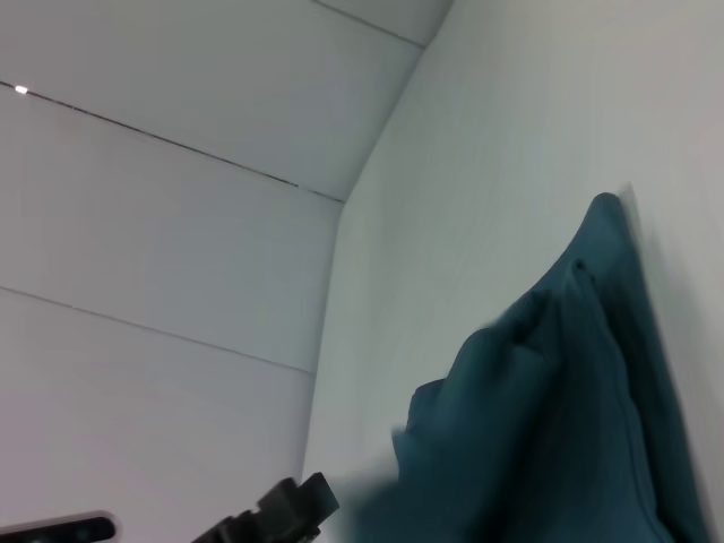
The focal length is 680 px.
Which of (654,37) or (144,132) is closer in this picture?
(654,37)

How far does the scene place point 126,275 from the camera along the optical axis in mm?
1111

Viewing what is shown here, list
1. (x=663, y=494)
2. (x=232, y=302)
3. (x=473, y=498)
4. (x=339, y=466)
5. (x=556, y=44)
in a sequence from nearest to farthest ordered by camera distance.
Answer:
(x=663, y=494) < (x=473, y=498) < (x=556, y=44) < (x=339, y=466) < (x=232, y=302)

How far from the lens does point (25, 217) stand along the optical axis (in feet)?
3.644

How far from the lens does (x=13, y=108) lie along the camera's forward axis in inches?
47.86

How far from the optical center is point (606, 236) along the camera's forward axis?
40.4 centimetres

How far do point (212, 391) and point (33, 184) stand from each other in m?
0.467

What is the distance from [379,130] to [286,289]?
1.067 feet

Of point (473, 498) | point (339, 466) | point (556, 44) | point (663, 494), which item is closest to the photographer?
point (663, 494)

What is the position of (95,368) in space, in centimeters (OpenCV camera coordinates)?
(-40.0, 13.8, 101.2)

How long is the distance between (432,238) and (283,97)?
55.8 centimetres

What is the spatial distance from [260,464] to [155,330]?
10.49 inches

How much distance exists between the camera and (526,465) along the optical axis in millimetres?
406

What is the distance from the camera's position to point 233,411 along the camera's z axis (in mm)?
1045

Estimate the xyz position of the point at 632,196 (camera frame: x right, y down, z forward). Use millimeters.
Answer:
(153, -45, 399)

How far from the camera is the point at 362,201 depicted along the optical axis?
118.5 cm

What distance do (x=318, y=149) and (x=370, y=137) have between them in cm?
10.3

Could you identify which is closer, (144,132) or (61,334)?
(61,334)

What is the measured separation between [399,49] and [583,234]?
736 mm

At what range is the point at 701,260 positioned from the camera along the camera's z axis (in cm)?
32.7

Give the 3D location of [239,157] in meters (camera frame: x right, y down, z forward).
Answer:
(-0.246, -0.220, 1.300)

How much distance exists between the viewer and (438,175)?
0.794 m
